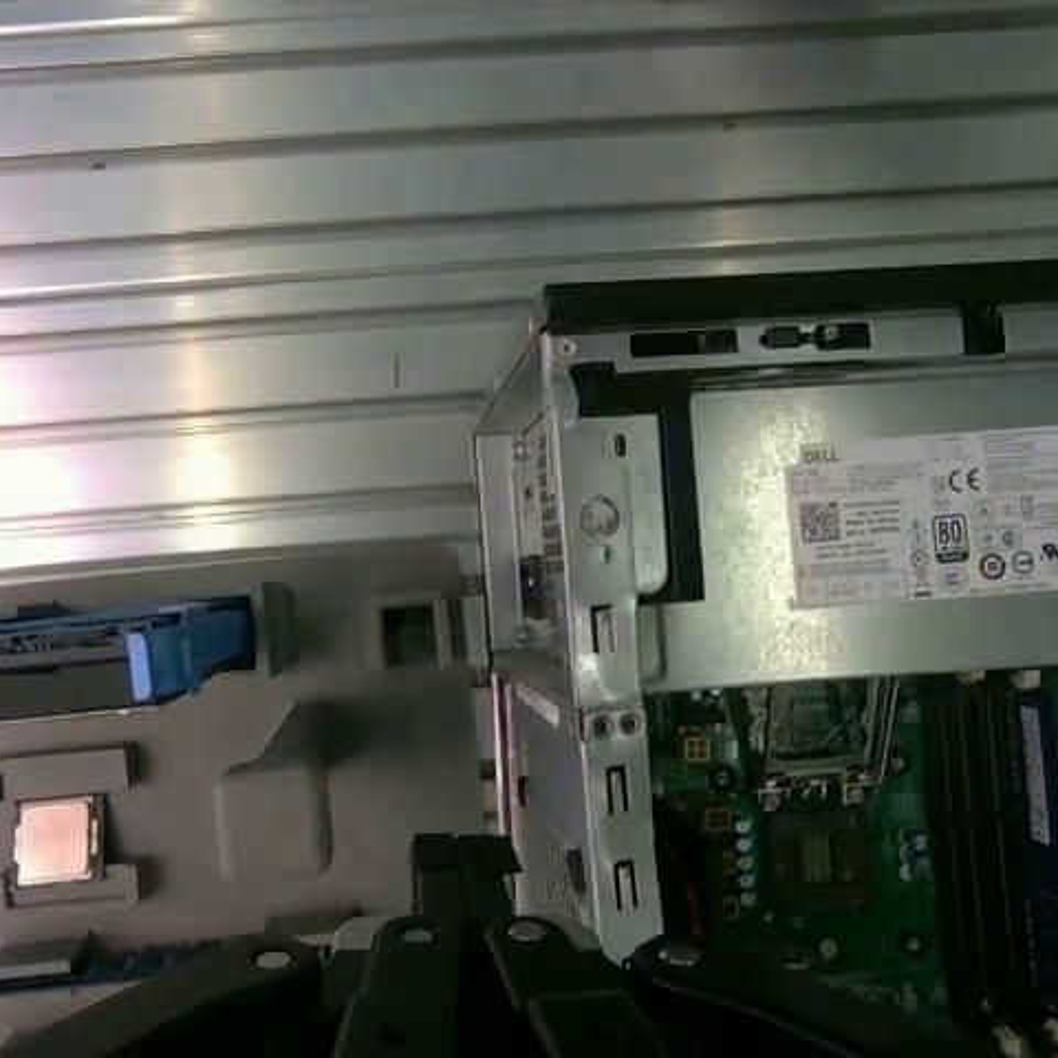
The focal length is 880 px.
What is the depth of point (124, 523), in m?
0.38
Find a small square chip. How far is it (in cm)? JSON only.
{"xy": [56, 838], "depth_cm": 35.4}
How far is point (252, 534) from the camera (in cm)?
38.0
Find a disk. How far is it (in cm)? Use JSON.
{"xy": [12, 664], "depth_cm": 22.1}
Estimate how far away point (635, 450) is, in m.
0.21
